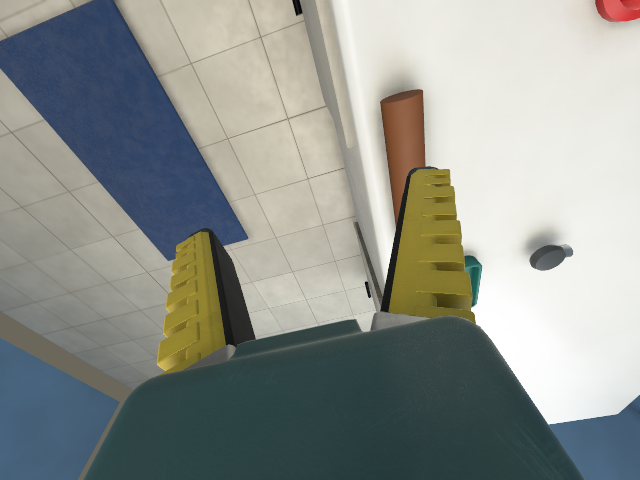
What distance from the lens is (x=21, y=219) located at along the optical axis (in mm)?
1352

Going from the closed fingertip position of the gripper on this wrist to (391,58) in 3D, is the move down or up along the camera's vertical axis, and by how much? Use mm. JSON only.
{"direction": "up", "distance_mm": 183}

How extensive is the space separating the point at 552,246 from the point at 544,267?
3.8cm

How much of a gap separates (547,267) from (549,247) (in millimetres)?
39

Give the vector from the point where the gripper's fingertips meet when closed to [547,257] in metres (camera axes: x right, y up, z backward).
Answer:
(0.366, -0.038, -0.252)

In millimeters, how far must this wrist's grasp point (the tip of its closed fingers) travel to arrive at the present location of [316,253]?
1458

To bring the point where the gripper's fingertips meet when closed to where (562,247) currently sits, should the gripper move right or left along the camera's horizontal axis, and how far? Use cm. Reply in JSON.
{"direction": "right", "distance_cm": 39.7}

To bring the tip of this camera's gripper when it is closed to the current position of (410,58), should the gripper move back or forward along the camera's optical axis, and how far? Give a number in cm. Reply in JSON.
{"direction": "forward", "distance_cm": 12.4}

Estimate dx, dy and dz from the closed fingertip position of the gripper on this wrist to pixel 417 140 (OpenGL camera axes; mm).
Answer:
(113, 99, -133)

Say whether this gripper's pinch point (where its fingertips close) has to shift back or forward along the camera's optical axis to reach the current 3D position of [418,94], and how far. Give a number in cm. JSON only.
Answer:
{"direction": "forward", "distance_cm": 10.8}

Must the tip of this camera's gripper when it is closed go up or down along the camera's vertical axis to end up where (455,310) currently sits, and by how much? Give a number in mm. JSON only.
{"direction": "down", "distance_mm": 27}

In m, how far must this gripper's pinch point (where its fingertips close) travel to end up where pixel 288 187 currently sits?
1.222

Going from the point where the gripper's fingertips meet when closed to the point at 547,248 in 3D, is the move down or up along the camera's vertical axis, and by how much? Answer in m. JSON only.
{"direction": "down", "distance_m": 0.024}

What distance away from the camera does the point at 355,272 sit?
67.32 inches

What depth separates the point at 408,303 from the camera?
0.210ft

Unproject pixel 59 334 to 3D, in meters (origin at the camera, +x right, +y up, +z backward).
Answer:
(-2.056, -0.746, -1.945)

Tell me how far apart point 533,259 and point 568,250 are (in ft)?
0.172

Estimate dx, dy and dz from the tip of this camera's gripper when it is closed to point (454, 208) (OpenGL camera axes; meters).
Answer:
(0.053, 0.001, 0.051)

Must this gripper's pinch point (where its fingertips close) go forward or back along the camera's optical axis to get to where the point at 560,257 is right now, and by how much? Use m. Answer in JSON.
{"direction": "forward", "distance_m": 0.253}

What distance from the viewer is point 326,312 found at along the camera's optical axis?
6.393ft
